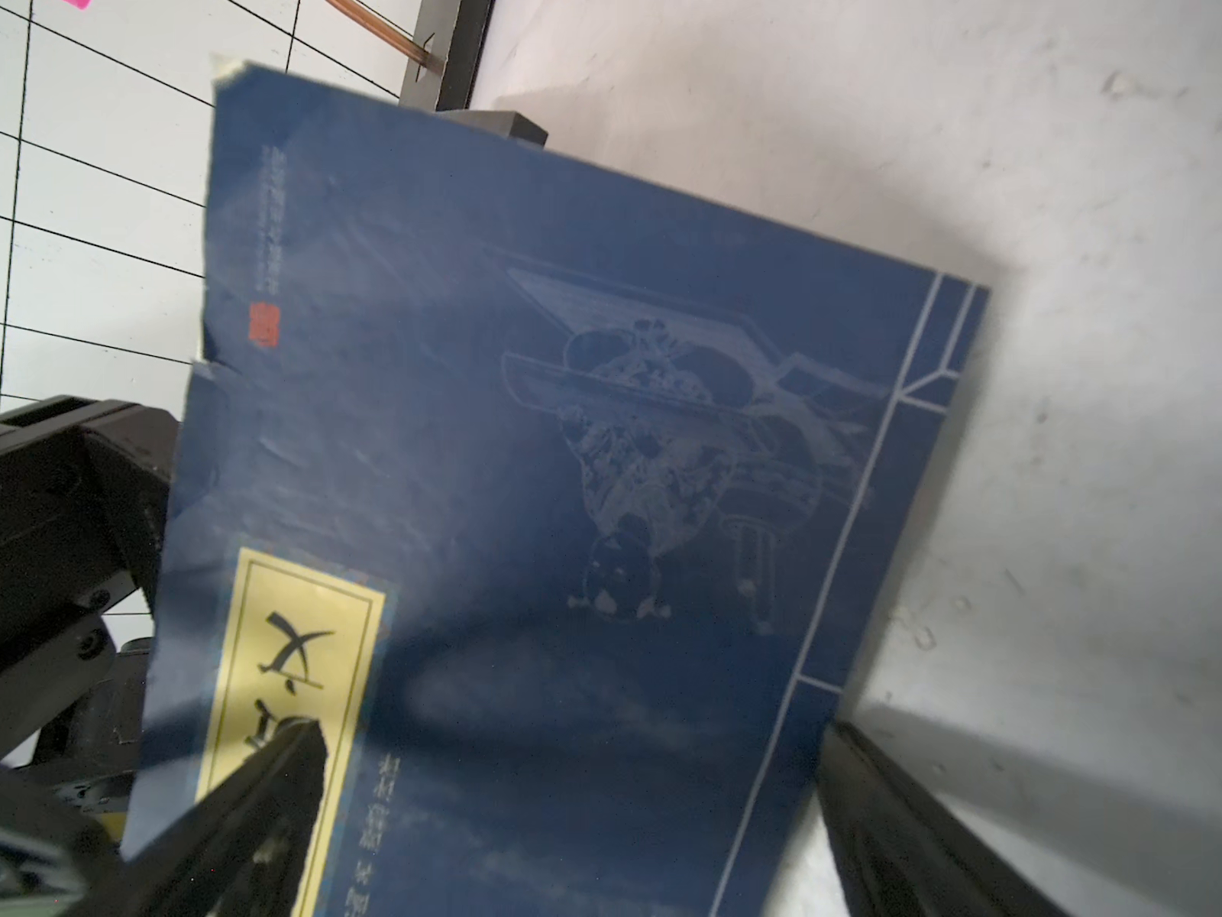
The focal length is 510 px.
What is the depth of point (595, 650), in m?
0.094
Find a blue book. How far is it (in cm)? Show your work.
Position in the image: (567, 409)
Opposite edges: (177, 457), (850, 664)
Size in the image = sqrt((850 - 177)^2 + (664 - 457)^2) = 704 px
True size: about 12.5 cm
Distance from the camera = focal length * true size / size in the image = 510 * 12.5 / 704 = 9.1 cm
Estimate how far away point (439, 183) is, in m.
0.084
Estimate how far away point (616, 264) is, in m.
0.084
